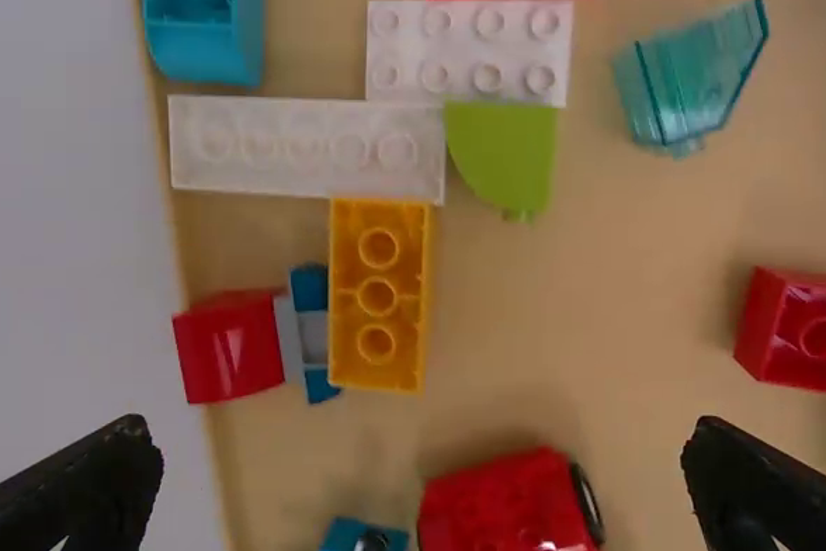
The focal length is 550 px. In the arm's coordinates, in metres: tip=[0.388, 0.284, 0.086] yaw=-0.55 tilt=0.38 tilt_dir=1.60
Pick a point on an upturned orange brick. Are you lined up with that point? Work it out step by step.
Upturned orange brick: at (379, 295)
Where the gripper would land: (481, 302)
Offset right in the image ≈ -0.032 m
Offset up in the image ≈ 0.006 m
Image right, in the arm's axes = (cos(yaw), sin(yaw)) = (cos(-0.55), sin(-0.55)) = (0.853, -0.523)
Image up, in the arm's axes = (-sin(yaw), cos(yaw)) = (0.523, 0.853)
Move = offset right * image right + offset up * image up = -0.032 * (0.853, -0.523) + 0.006 * (0.523, 0.853) = (-0.024, 0.022) m
New position = tip + move = (0.388, 0.284) + (-0.024, 0.022) = (0.364, 0.306) m
Length of the move = sqrt((-0.024)^2 + 0.022^2) = 0.033 m
Lined up (within 0.02 m)? 0.033 >= 0.02, so no
